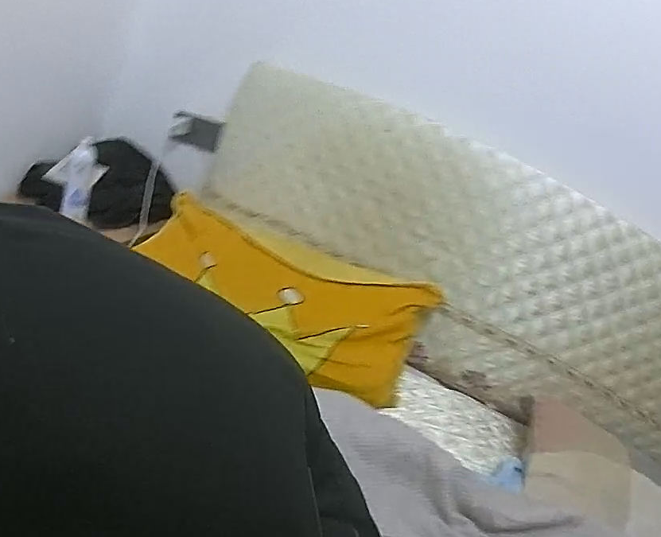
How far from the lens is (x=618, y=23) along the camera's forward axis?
2.848 feet

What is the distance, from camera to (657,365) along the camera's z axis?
91.1 centimetres

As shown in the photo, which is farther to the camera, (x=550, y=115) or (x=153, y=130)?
(x=153, y=130)

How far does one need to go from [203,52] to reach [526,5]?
2.597ft

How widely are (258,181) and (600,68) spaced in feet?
2.724

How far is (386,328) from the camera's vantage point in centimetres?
90.4

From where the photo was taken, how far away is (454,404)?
3.152ft

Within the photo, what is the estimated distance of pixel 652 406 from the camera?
0.920 m

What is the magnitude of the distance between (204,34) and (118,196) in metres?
0.477

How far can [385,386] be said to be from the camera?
844 millimetres

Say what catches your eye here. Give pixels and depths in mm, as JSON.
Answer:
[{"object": "yellow pillow", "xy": [310, 317], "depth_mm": 894}, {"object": "blurred quilted headboard", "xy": [549, 309], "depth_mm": 974}]

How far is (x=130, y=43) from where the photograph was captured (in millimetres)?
1206

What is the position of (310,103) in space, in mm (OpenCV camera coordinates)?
(-35, -366, 1038)

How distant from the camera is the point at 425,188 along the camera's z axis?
1.005 metres

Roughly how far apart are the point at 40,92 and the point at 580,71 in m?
1.251

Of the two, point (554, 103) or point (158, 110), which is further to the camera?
point (158, 110)

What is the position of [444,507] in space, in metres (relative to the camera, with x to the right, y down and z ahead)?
(0.156, 0.300, 0.569)
